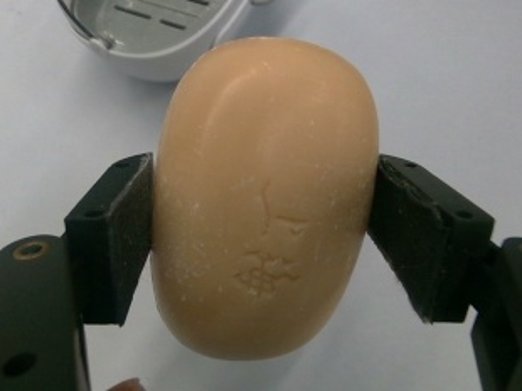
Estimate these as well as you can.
foreground pick, the soap dish vs the tan oval soap bar - the tan oval soap bar
the tan oval soap bar end-to-end length - 3.2 inches
d(the soap dish seen at [145, 10], the tan oval soap bar seen at [266, 154]) - 6.1 inches
the tan oval soap bar physical width - 2.2 inches
